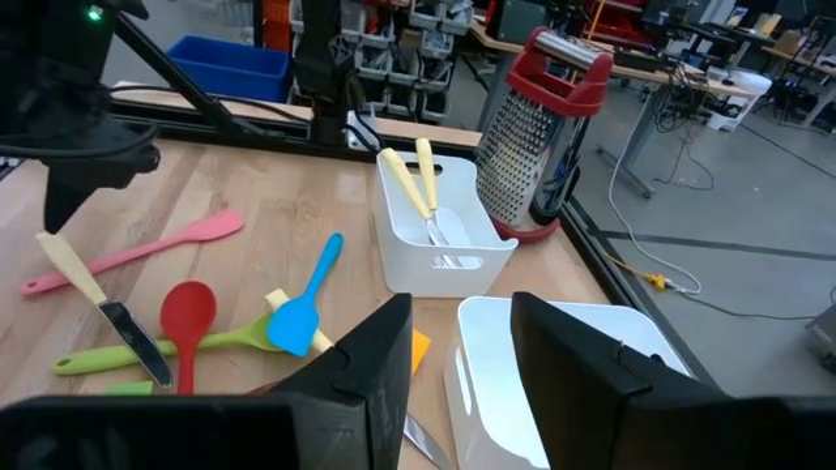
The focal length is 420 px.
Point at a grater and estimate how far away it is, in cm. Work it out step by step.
Position in the image: (529, 136)
Edges: (497, 113), (567, 151)
Span in pixels = √((567 − 497)² + (151 − 113)²) = 80 px
Real span ≈ 10.6 cm
Distance = focal length × real span ÷ span in pixels = 420 × 10.6 ÷ 80 = 55.6 cm
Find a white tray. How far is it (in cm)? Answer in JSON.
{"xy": [486, 435], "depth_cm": 27.9}
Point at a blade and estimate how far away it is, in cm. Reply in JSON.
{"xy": [137, 340], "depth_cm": 34.4}
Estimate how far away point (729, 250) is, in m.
2.662
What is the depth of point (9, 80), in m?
0.276
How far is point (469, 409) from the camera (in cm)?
31.2
